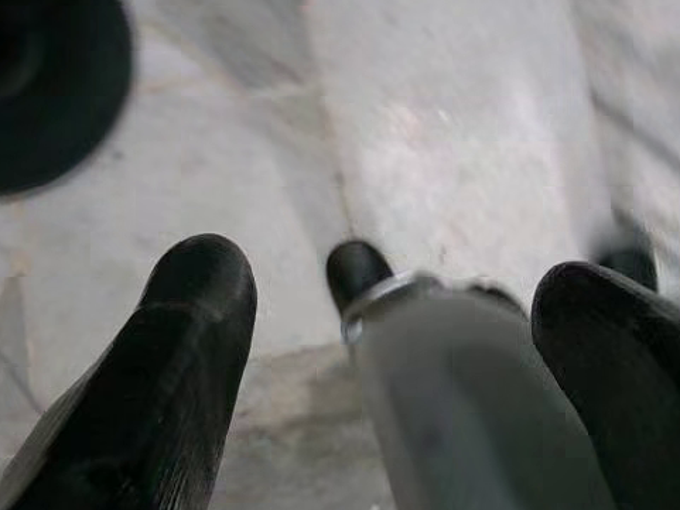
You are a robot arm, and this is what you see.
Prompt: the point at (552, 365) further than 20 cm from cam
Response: no

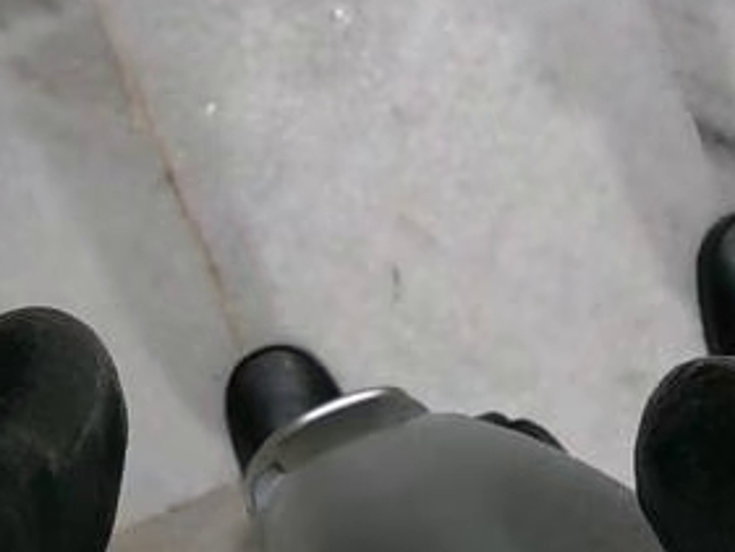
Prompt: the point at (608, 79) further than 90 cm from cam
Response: no

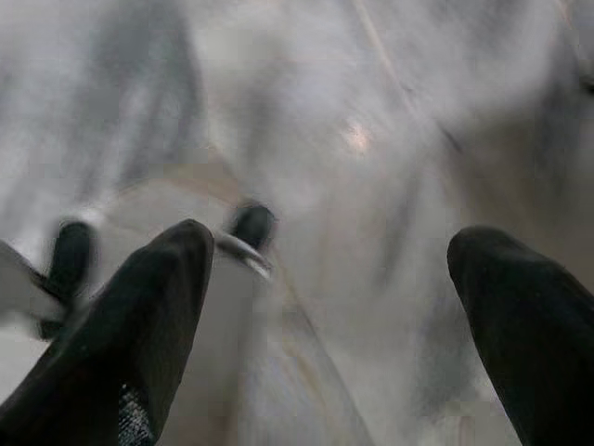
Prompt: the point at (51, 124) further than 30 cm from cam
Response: yes

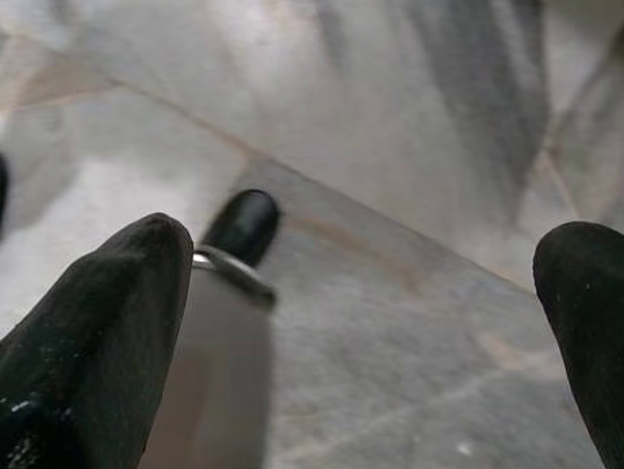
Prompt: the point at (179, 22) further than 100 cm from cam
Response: no

